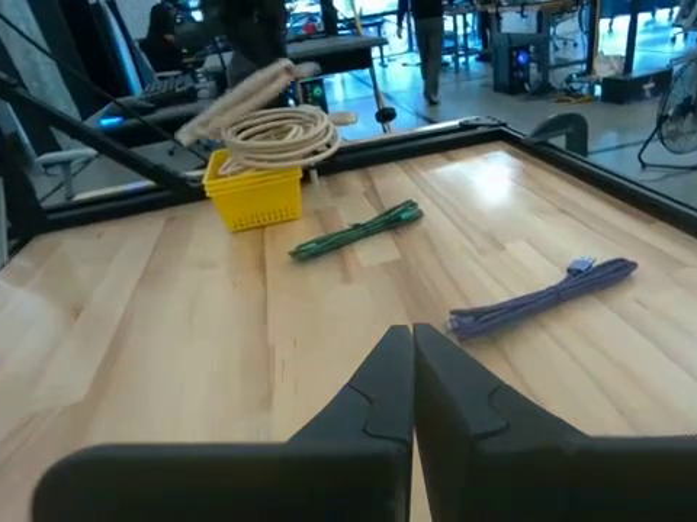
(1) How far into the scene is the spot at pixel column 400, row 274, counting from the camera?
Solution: 442 mm
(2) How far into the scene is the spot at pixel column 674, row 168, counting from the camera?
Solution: 2703 mm
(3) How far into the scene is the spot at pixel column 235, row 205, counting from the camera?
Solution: 566 mm
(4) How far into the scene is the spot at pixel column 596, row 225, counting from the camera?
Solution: 463 mm
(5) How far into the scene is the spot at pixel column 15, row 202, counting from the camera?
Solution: 677 mm
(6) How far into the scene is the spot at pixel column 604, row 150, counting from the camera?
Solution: 3165 mm
